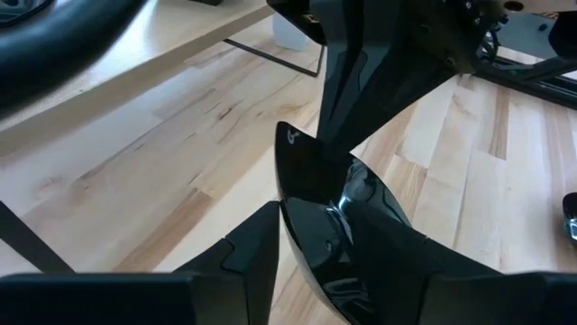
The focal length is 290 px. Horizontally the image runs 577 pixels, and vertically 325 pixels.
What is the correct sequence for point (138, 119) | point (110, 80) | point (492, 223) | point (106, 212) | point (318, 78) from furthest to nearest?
point (318, 78)
point (138, 119)
point (492, 223)
point (106, 212)
point (110, 80)

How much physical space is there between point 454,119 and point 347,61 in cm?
36.0

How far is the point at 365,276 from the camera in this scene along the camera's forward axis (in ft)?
0.306

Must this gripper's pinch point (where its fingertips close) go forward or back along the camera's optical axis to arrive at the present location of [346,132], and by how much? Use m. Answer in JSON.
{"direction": "forward", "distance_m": 0.030}

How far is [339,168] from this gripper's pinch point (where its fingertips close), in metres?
0.041

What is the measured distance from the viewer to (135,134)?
1.107 feet

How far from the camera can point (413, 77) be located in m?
0.137

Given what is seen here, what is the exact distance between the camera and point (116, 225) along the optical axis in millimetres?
259

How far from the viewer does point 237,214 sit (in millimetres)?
281

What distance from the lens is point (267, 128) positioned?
1.213 feet

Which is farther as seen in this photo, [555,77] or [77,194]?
[555,77]

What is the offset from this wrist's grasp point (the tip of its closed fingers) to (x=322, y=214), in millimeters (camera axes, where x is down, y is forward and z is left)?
(1, 12, -3)

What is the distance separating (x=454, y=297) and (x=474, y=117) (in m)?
0.472

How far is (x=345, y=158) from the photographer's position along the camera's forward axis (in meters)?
0.148

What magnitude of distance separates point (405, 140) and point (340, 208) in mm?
291

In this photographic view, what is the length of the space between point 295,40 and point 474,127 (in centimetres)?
31.9

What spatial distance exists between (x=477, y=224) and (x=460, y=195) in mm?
38

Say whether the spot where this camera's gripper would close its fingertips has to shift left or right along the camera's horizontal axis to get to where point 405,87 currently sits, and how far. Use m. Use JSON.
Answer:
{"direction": "right", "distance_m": 0.044}

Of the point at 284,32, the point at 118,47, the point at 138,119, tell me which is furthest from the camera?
the point at 284,32

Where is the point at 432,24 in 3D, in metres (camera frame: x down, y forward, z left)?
(-0.054, 0.112, -0.055)

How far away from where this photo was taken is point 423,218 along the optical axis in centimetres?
30.2

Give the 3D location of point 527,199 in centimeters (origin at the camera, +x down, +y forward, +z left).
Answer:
(3.9, 33.7, -27.7)

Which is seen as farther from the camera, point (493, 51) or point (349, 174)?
point (493, 51)

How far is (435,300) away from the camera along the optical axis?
0.182 ft

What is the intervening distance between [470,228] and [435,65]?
23.0 centimetres

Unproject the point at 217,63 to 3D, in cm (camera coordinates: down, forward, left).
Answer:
(-16.1, 46.3, 11.6)

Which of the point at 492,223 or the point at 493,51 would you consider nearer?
the point at 492,223
